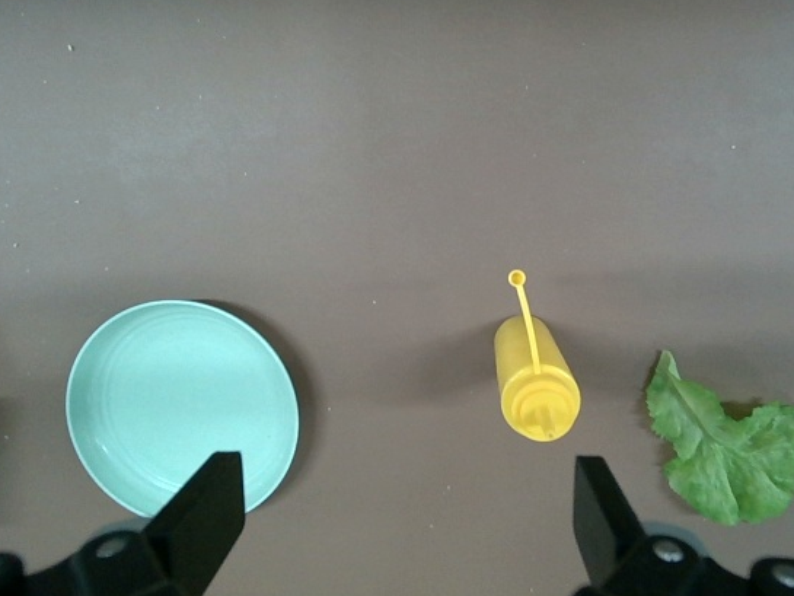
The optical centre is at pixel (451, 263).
Give the leaf's location relative to the fingertip point as (x, y, z) in centimeters; axes follow the camera with x forward, y right, z up.
=> (30.7, 25.1, -11.5)
How is the yellow squeeze bottle positioned relative to the gripper's fingertips? Answer with x, y, z in centimeters, where the camera axes are x forward, y right, z up.
=> (16.2, 6.2, -1.5)
